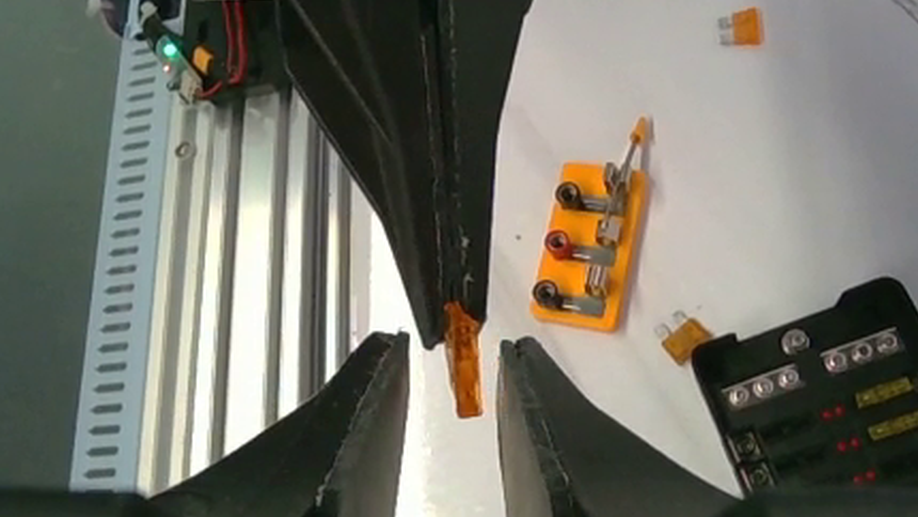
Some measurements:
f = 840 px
**how far to the yellow fuse located at (690, 332) from the fingertips**
Around 23.9 centimetres, I'd say.

**Which way must you shift to be aligned with the black fuse box located at (842, 396): left or right?**
Right!

**Estimate the camera's range to the black fuse box located at (842, 396).**
Roughly 31.8 centimetres.

